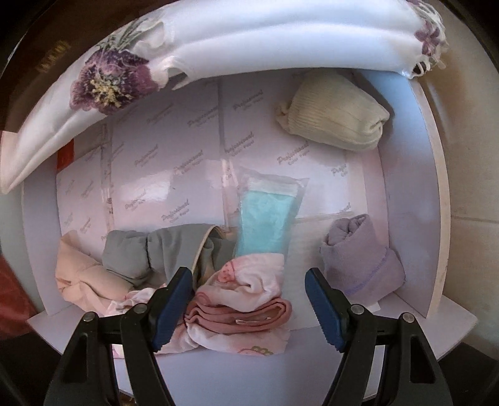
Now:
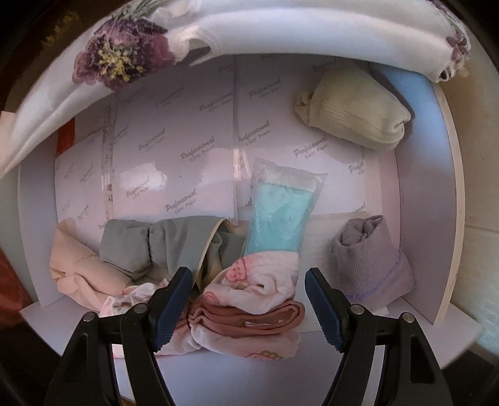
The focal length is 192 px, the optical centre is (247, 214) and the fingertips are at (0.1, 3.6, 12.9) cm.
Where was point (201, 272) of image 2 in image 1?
[196, 275]
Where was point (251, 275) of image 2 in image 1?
[239, 276]
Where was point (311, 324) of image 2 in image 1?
[301, 321]
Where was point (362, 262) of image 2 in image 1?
[346, 260]
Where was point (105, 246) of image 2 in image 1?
[107, 256]
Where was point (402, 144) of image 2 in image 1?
[383, 143]
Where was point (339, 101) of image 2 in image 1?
[315, 108]
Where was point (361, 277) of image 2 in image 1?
[347, 273]
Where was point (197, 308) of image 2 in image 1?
[192, 308]
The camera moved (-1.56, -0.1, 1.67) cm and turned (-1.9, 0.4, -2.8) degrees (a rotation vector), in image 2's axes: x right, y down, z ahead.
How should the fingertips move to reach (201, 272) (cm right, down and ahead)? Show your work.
In image 1: (196, 275)
Lens distortion: small
Without the rotation = (196, 275) rotated by (1.9, -0.4, 2.8) degrees = (192, 266)
Parallax in x = 192 - 201 = -9 px, too small to triangulate
Depth by eye: about 20.4 cm
Right of the camera: about -5.2 cm
Down from the camera: about 6.4 cm
From the fingertips = (right, down, depth) - fingertips = (-5.2, 6.4, 20.4) - (0.1, 3.6, 12.9) = (-5.3, 2.8, 7.5) cm
Would the fingertips close on that exact spot? no
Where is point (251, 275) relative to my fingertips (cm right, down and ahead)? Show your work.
In image 1: (239, 276)
Lens distortion: too large to triangulate
Depth by eye: about 17.1 cm
Right of the camera: about 0.4 cm
Down from the camera: about 5.6 cm
From the fingertips = (right, down, depth) - fingertips = (0.4, 5.6, 17.1) - (0.1, 3.6, 12.9) = (0.3, 2.0, 4.2) cm
Would the fingertips close on that exact spot? no
